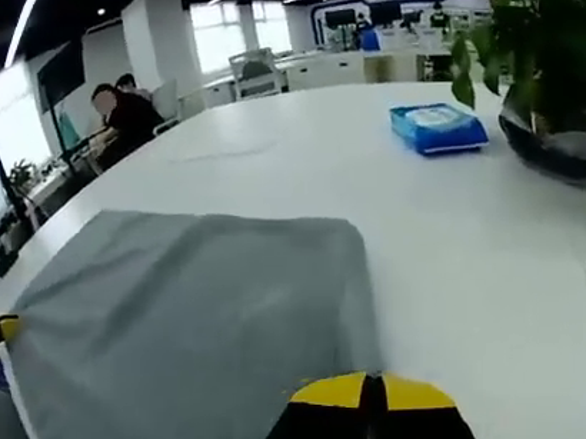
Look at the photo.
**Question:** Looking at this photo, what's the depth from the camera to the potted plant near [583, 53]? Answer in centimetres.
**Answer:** Approximately 14 centimetres.

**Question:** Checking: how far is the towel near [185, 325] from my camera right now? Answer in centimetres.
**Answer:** That's 23 centimetres.

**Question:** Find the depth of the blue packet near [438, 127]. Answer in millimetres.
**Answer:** Roughly 368 millimetres.

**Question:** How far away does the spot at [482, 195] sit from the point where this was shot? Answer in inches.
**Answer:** Roughly 11 inches.

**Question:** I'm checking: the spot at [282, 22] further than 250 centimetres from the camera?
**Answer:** yes

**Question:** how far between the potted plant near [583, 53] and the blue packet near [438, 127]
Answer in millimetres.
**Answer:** They're about 232 millimetres apart.

